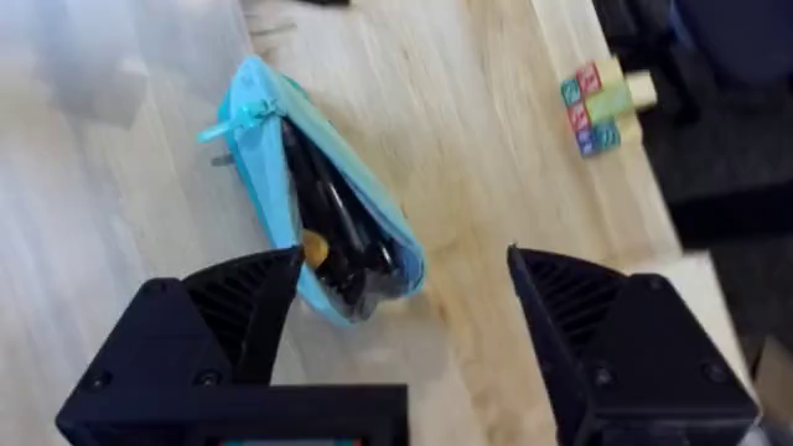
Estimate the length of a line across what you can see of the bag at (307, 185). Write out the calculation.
Actual span ~ 21.9 cm
Edges: (235, 76), (381, 299)
Span in the image = sqrt((381 - 235)**2 + (299 - 76)**2) = 267 px
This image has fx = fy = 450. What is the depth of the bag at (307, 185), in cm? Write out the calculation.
Depth = focal length * actual span / span in the image = 450 * 21.9 / 267 = 36.9 cm
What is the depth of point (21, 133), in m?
0.355
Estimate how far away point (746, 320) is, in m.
1.663
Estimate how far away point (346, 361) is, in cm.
40.6
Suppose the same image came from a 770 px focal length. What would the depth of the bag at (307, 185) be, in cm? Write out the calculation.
Depth = focal length * actual span / span in the image = 770 * 21.9 / 267 = 63.2 cm
